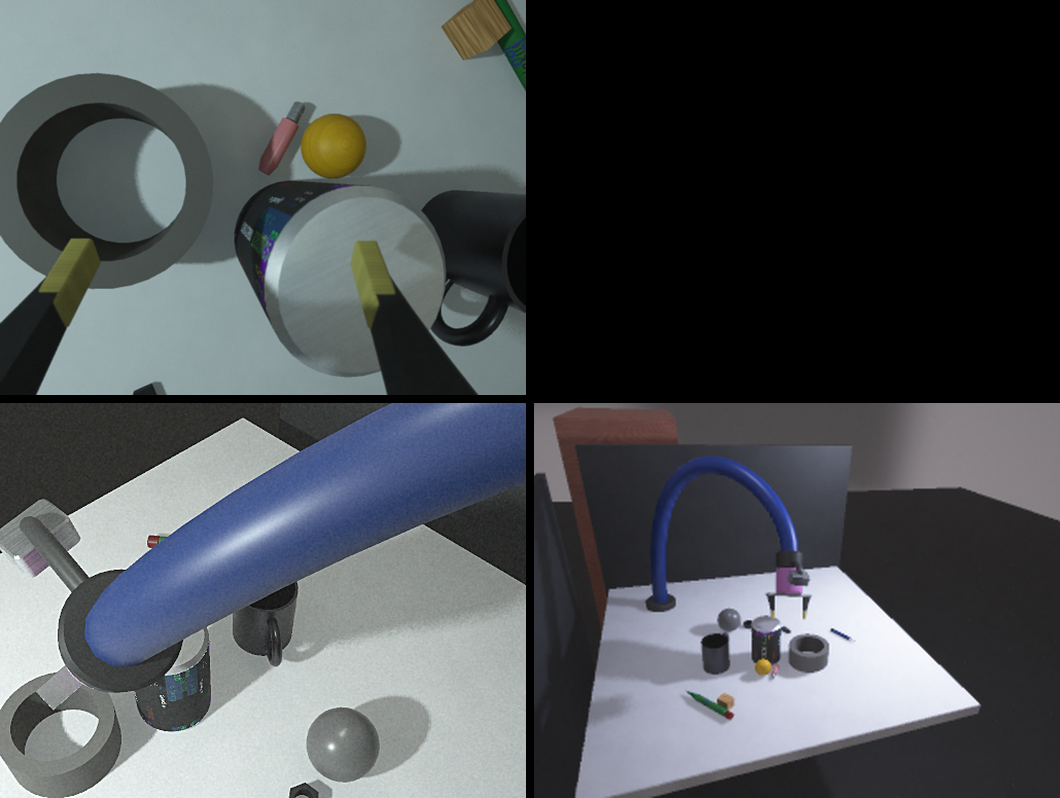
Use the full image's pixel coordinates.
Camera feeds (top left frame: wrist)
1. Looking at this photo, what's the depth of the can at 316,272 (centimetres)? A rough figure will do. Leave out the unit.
13
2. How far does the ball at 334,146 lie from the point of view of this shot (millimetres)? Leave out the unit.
200
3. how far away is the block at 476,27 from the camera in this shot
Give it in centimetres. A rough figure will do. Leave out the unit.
23
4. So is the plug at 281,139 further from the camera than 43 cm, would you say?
No.
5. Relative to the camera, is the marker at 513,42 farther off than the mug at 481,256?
Yes.
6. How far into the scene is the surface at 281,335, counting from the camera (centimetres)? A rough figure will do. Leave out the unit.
13
